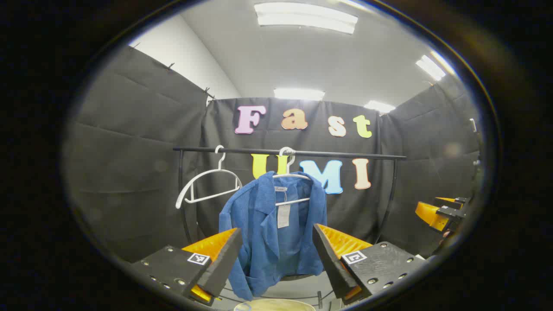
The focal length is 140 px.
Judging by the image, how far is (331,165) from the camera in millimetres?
1039

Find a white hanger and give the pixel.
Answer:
[292, 177]

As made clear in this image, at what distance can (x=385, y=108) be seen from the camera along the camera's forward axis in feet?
8.455

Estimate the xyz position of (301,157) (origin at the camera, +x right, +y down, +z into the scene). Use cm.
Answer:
(20.3, 0.5, 111.3)

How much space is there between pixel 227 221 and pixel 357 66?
294.3 cm

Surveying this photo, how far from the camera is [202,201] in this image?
989 millimetres

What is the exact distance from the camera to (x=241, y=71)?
2.209 m

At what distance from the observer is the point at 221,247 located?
0.087 metres

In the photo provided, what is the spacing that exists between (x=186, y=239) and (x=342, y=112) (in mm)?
1880

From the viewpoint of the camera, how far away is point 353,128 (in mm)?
1026

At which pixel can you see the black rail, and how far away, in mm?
(345, 154), 423 mm

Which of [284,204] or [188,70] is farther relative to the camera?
[188,70]

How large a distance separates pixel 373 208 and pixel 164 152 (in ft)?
5.995

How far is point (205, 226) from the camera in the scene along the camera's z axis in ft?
3.169

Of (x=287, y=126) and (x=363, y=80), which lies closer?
(x=287, y=126)

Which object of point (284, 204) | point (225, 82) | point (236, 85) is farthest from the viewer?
point (236, 85)

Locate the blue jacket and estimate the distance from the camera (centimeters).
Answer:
[270, 229], 33.7 centimeters

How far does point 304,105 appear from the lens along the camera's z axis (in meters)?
1.240

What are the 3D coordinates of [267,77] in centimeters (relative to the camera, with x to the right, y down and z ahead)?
(-18.8, -191.8, 247.9)

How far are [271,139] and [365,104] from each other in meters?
3.270
